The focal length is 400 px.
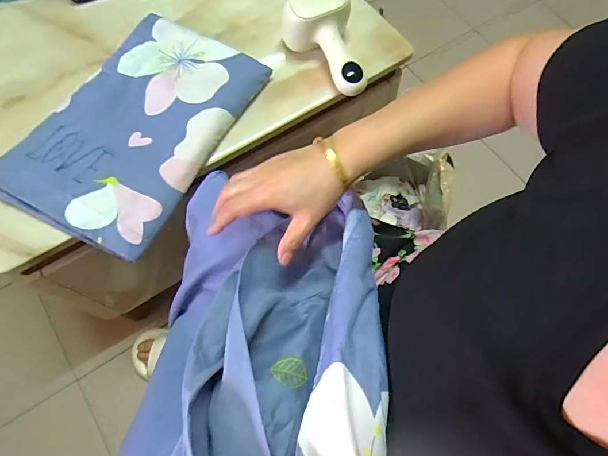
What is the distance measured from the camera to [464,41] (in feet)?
4.336

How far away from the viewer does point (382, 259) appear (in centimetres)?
49.2

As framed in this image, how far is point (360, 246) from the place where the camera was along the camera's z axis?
0.420 metres

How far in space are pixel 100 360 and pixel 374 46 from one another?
2.927ft

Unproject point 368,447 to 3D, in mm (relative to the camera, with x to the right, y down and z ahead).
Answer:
(50, 168, 300)

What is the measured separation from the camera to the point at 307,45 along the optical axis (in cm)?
69.1

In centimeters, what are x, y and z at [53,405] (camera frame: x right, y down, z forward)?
(-53.3, 38.4, 91.4)

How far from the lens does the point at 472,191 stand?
73.6 centimetres

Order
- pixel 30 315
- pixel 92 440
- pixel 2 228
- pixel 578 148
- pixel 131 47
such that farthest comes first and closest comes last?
pixel 30 315, pixel 92 440, pixel 131 47, pixel 2 228, pixel 578 148

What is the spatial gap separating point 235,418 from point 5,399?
39.79 inches

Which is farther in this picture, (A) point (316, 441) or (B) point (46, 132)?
(B) point (46, 132)

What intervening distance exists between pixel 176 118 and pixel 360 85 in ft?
0.970

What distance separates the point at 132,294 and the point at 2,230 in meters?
0.417

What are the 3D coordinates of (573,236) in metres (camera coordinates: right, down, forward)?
(0.216, 0.007, 0.298)

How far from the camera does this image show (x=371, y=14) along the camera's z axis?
2.395 feet

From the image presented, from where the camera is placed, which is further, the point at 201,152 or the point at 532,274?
the point at 201,152

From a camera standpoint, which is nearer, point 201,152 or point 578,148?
point 578,148

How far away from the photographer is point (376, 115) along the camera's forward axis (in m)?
0.399

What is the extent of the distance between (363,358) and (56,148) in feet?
1.819

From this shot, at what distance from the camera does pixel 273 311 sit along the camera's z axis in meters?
0.465

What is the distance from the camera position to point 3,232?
1.947 ft

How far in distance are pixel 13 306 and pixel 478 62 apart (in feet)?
4.015

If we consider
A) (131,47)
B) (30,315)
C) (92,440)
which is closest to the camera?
(131,47)
